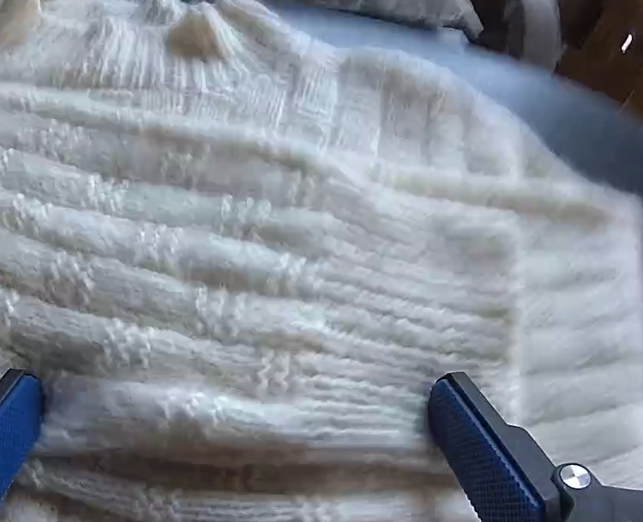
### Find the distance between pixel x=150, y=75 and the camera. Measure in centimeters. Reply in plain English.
Pixel x=150, y=75 is at a depth of 15.6 centimeters.

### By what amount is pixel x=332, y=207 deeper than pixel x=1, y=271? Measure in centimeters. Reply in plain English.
Seen from the camera, pixel x=332, y=207 lies further off than pixel x=1, y=271 by about 3.1 centimeters.

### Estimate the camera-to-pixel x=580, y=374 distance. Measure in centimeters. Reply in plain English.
Pixel x=580, y=374 is at a depth of 12.3 centimeters.

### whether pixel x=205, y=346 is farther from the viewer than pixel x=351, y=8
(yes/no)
No.

